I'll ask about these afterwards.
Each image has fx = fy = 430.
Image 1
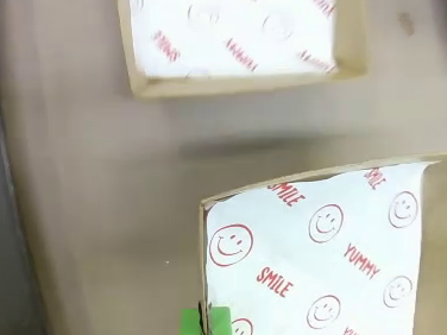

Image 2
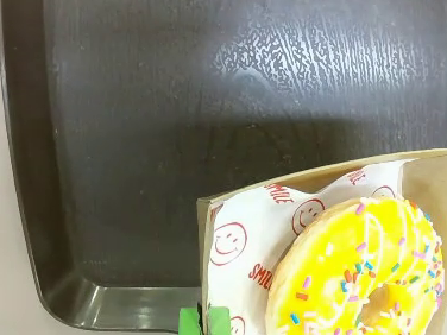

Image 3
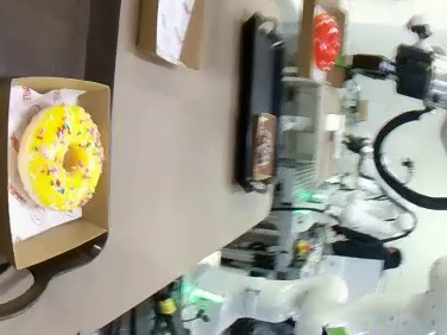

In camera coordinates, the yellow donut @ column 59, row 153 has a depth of 13.1 in.
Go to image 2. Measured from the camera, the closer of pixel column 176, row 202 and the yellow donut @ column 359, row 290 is the yellow donut @ column 359, row 290.
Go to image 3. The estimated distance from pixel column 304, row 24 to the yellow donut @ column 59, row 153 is 17.4 in.
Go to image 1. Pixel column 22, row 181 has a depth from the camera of 9.7 in.
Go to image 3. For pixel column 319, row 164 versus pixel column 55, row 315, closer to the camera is pixel column 55, row 315.
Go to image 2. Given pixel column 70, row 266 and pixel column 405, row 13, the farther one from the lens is pixel column 70, row 266.
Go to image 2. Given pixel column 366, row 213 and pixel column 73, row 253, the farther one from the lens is pixel column 73, row 253.
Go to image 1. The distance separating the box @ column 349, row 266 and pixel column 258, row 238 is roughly 1.8 in.
